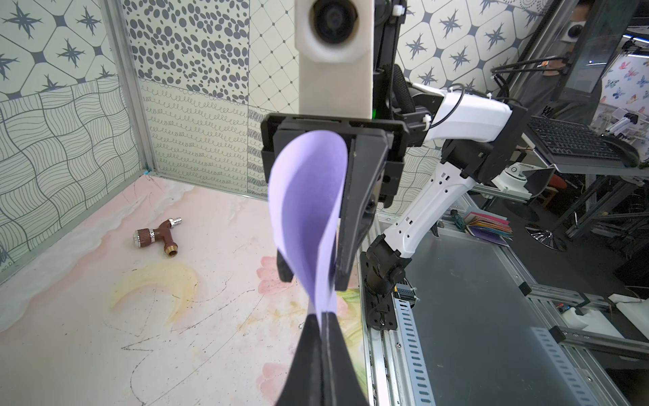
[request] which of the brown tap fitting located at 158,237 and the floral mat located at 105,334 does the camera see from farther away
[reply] brown tap fitting
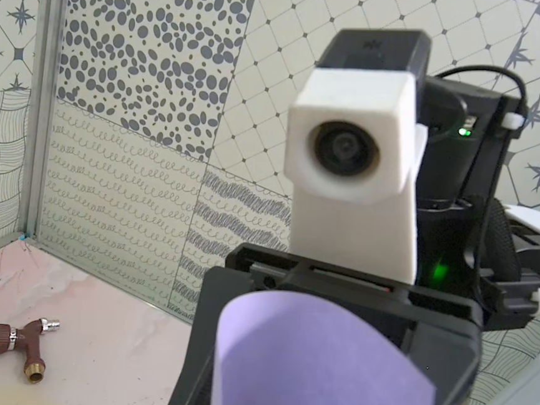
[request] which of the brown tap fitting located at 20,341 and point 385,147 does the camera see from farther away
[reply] brown tap fitting located at 20,341
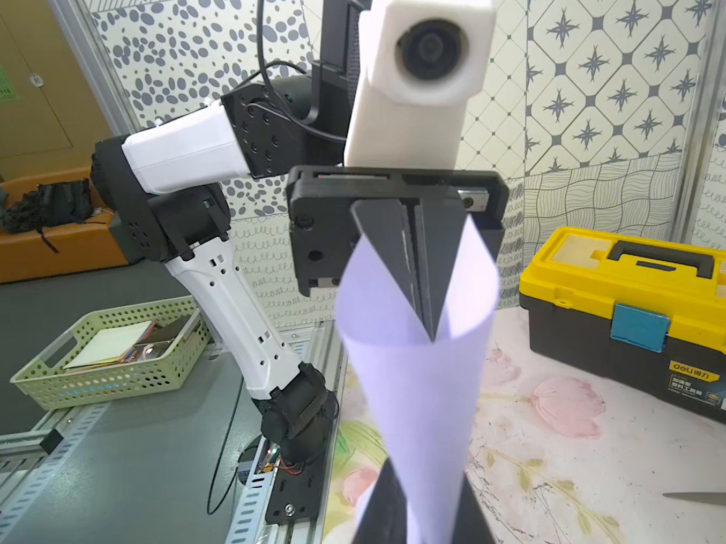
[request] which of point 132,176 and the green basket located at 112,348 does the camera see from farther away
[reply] green basket located at 112,348
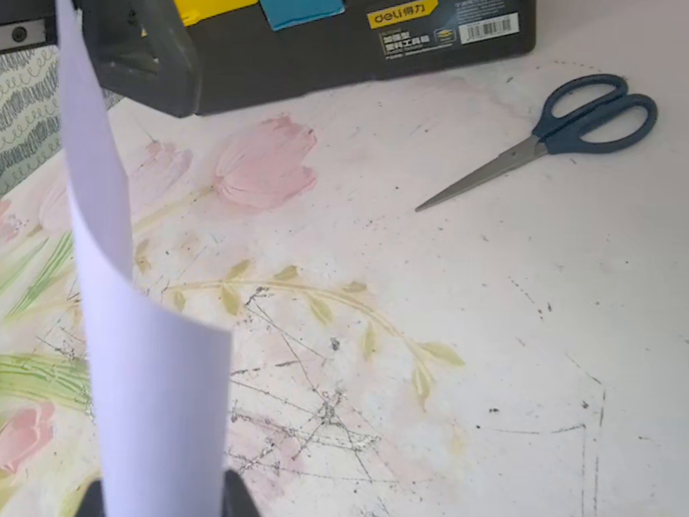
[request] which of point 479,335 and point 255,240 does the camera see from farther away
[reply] point 255,240
